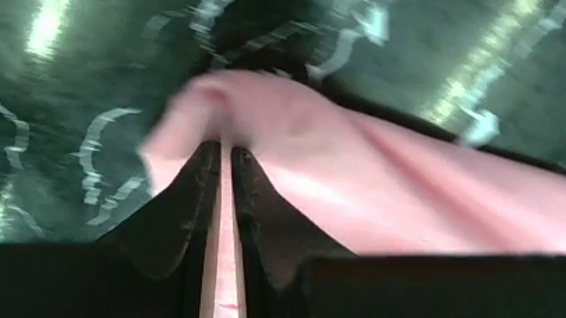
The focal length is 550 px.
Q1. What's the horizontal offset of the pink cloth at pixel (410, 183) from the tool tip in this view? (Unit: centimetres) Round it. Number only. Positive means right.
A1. +5

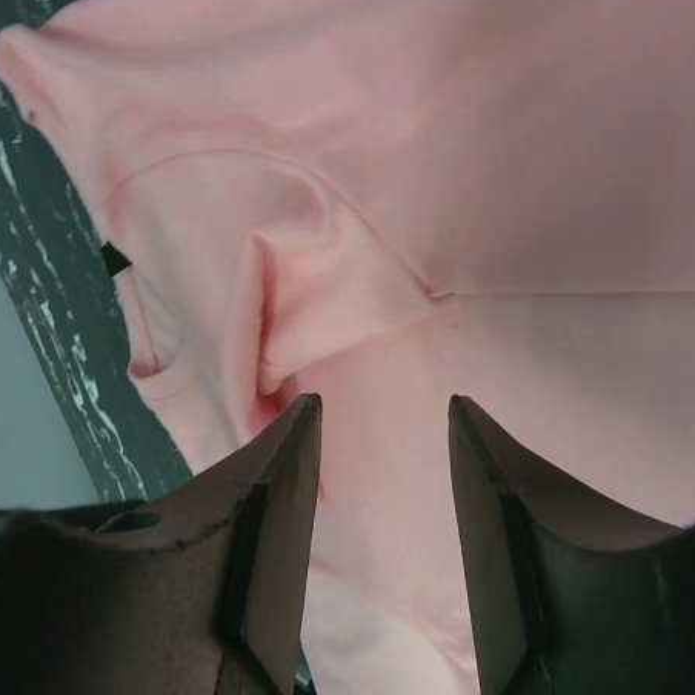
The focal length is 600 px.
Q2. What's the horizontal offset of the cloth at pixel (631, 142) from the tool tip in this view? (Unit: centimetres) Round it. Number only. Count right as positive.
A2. +5

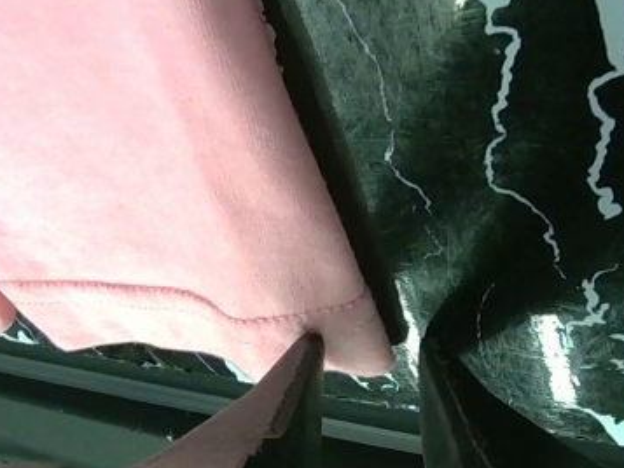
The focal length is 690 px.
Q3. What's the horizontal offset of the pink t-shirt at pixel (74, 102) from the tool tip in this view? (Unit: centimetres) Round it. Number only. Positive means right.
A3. -6

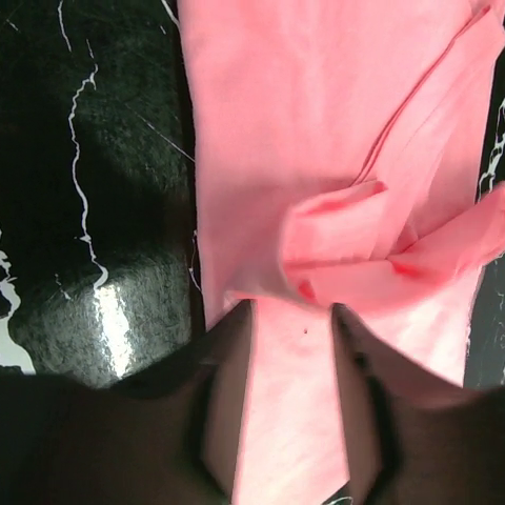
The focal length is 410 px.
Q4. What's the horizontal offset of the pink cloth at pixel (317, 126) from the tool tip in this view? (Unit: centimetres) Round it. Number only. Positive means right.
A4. +1

